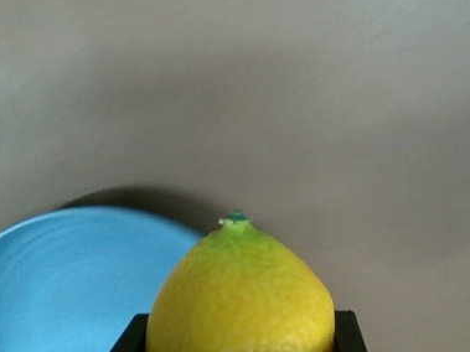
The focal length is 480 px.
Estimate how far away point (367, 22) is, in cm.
25.4
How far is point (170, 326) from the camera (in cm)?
12.4
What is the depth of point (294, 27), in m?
0.255
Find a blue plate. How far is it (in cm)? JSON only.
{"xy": [37, 308], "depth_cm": 28.2}
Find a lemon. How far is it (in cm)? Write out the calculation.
Position in the image: (241, 317)
Endpoints: (148, 331), (332, 331)
Apparent span = 332 - 148 = 184 px
Real span: about 5.0 cm
Distance from the camera = focal length * real span / apparent span = 480 * 5.0 / 184 = 13.0 cm
